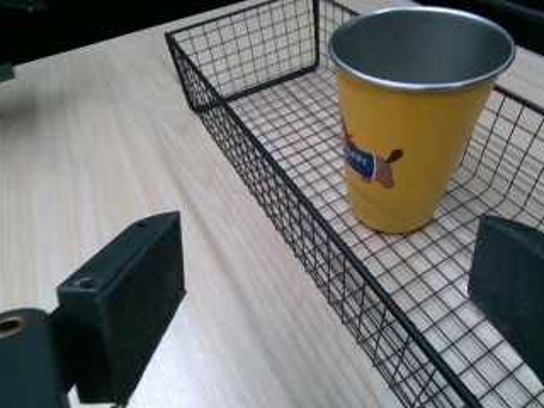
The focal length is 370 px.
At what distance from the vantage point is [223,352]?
0.20 m

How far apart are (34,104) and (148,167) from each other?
0.20m

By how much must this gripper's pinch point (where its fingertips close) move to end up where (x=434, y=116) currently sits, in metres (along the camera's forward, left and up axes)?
(0.047, -0.057, 0.045)

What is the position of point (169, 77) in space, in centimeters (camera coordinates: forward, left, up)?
(42.0, 11.5, 14.2)

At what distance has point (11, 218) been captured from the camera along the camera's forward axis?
0.29m

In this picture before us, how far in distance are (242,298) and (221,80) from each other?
0.26 meters

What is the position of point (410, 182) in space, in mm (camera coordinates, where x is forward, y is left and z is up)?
(194, -74, 11)

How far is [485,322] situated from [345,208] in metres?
0.11

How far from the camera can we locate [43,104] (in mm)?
410

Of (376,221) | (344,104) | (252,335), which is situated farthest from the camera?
(376,221)

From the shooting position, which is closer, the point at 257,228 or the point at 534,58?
the point at 257,228

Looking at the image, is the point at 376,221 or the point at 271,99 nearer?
the point at 376,221

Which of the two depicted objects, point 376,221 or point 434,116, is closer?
point 434,116

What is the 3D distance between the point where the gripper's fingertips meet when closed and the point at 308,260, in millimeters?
124

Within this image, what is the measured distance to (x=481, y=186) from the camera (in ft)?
0.84

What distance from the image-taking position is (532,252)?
0.07m

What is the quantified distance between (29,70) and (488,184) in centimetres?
52.7

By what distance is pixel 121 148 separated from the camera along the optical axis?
33.8 cm

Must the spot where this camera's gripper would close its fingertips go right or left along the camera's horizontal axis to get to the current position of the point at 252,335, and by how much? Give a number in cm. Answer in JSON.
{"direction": "left", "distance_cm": 2.5}

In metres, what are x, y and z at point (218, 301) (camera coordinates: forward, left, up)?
(0.223, 0.032, -0.059)

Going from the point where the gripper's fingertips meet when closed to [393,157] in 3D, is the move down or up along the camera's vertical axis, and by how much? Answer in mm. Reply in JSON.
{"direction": "up", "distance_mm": 30}

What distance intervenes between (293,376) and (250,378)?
22 mm

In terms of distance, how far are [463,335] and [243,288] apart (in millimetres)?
125

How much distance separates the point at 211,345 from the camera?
20.5cm

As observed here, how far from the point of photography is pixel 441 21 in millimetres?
197

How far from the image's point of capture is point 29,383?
0.04m

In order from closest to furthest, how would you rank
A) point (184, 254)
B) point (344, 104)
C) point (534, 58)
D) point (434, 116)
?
point (434, 116) < point (344, 104) < point (184, 254) < point (534, 58)
